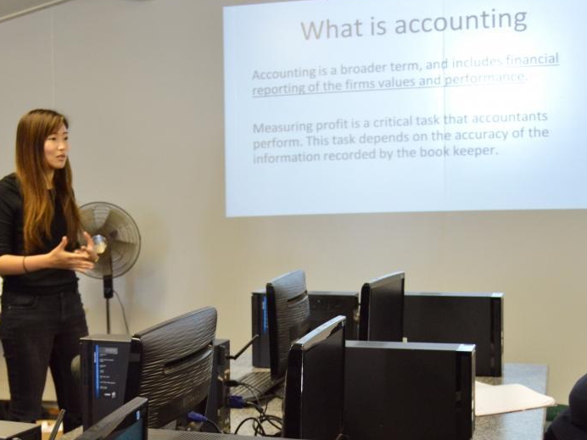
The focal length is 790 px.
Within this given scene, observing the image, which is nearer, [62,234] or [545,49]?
[62,234]

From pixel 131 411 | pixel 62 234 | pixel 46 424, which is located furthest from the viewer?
pixel 62 234

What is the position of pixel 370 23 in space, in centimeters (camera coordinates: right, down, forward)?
(43, -112, 452)

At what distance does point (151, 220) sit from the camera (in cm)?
482

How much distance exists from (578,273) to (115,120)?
283 cm

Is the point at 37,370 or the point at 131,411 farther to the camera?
the point at 37,370

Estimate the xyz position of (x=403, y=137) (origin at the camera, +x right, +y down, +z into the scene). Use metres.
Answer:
(0.61, -0.46, 4.49)

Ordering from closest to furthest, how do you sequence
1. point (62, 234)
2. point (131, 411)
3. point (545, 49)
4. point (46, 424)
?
point (131, 411) < point (46, 424) < point (62, 234) < point (545, 49)

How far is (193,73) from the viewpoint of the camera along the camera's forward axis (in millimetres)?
4748

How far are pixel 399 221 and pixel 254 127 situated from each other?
1003 millimetres

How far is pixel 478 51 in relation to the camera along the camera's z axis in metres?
4.43

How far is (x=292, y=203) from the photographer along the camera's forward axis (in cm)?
462

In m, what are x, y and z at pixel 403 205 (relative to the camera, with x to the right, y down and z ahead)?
(0.62, -0.08, 4.51)

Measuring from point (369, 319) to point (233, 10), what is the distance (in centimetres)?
287

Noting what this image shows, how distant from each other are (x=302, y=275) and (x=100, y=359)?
0.80 metres

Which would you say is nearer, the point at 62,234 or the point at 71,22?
the point at 62,234

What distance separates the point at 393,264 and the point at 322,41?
4.40 feet

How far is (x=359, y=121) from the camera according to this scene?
4518 millimetres

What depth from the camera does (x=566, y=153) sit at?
434 cm

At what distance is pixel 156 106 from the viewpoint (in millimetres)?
4800

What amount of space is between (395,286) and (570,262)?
2.06 meters

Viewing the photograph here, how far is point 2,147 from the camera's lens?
502cm

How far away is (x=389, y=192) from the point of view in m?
4.51
